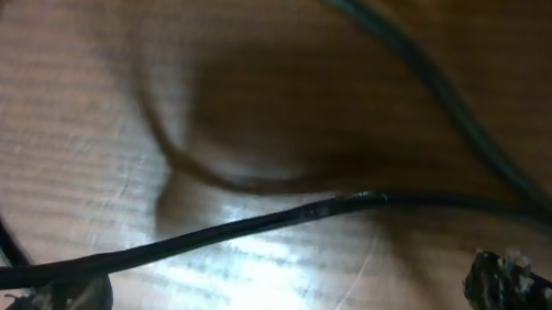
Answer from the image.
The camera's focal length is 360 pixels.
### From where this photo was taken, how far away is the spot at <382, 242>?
11.0 centimeters

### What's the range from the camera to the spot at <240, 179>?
10.9 centimeters

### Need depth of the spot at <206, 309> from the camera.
12.1 centimeters

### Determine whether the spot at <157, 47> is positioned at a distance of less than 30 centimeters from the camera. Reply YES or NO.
YES

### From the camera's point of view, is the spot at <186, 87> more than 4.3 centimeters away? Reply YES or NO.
YES

